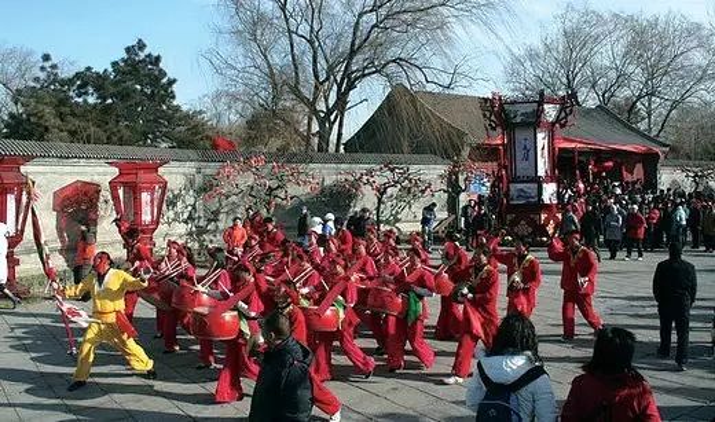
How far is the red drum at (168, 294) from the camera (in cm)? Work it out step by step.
Opposite edges: (173, 281), (166, 304)
True size ≈ 27.5 cm
Apparent size = sqrt((173 - 166)^2 + (304 - 281)^2) = 24 px
Focal length ≈ 740 px
Depth = focal length * true size / apparent size = 740 * 27.5 / 24 = 847.9 cm
